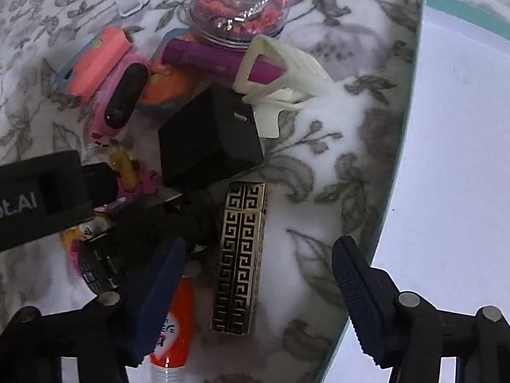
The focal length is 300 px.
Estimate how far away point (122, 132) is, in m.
0.201
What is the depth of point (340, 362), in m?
0.125
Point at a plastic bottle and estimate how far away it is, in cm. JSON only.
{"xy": [170, 355], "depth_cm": 12.5}
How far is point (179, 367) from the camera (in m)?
0.126
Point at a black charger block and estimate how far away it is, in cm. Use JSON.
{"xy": [210, 141], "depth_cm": 13.7}
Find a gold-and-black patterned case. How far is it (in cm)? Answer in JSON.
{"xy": [243, 212], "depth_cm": 15.0}
